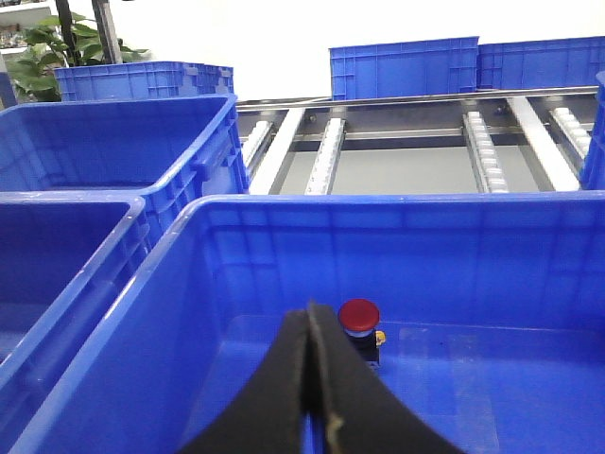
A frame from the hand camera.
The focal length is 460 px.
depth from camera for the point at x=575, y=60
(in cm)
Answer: 160.2 cm.
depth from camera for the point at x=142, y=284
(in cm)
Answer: 37.2 cm.
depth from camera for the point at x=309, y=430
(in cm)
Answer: 9.6 cm.
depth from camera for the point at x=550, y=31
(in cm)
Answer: 187.0 cm.
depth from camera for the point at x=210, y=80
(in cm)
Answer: 178.5 cm.
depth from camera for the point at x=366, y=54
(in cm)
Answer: 138.9 cm.
